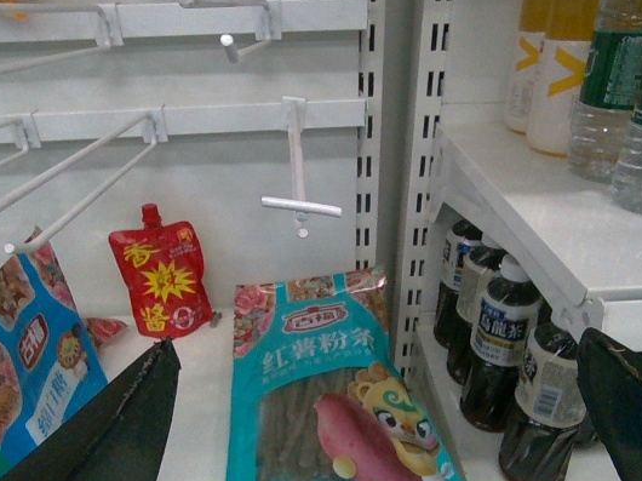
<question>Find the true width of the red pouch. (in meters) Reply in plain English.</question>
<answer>0.094 m wide.</answer>
